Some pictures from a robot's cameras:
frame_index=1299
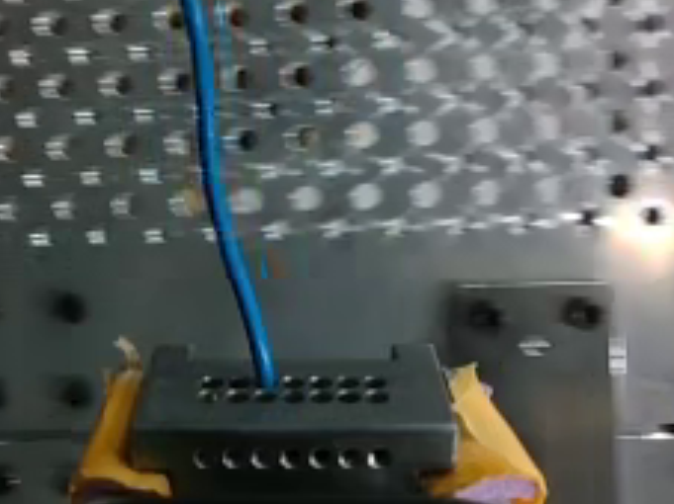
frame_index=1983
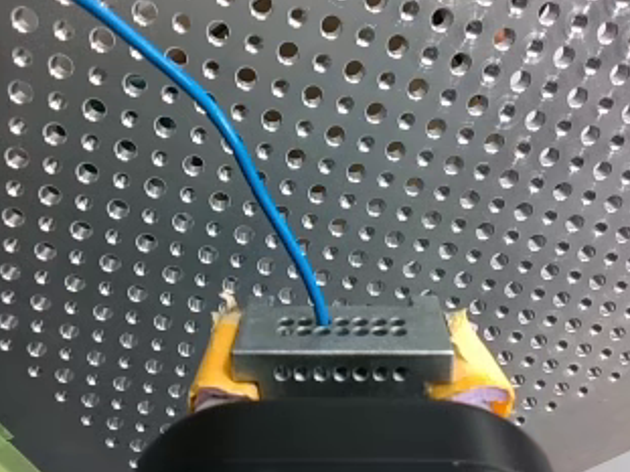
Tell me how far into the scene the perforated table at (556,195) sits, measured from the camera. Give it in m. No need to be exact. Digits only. 0.29
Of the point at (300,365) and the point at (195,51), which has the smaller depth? point at (300,365)
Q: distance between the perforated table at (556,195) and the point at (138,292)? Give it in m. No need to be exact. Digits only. 0.21
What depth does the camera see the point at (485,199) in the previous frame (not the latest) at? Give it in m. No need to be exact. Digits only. 0.29
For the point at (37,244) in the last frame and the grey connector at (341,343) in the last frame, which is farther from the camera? point at (37,244) in the last frame
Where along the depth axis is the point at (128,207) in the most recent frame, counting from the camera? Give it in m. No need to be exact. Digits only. 0.28
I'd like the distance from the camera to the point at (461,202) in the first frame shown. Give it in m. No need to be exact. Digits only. 0.29
